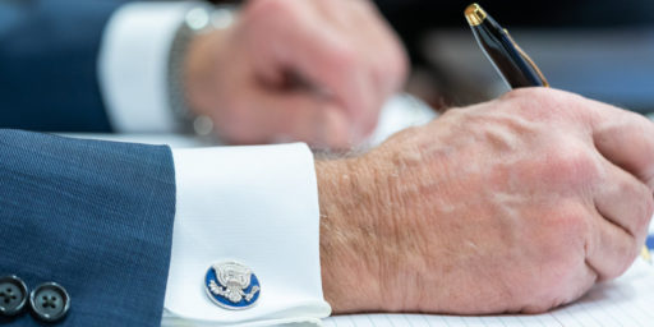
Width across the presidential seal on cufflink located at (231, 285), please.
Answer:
Close to 1.9 centimetres.
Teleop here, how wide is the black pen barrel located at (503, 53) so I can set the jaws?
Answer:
Maybe 1.1 centimetres.
